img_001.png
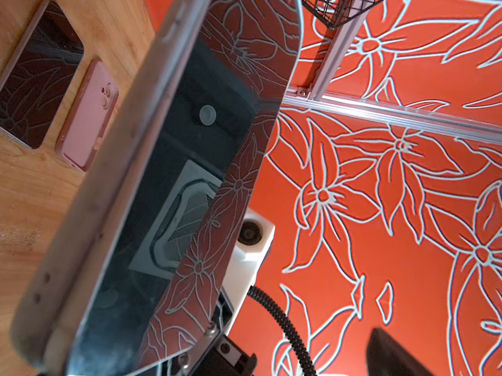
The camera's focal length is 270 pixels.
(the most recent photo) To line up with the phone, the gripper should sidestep left.
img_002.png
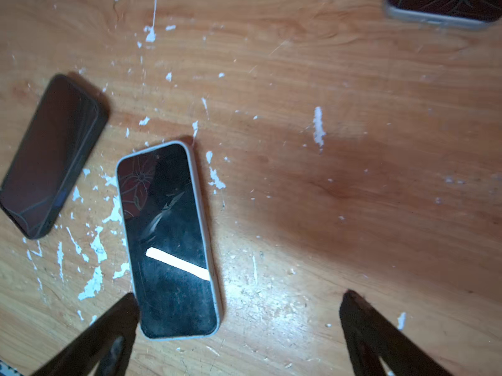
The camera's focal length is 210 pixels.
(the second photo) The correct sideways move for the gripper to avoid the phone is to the right.
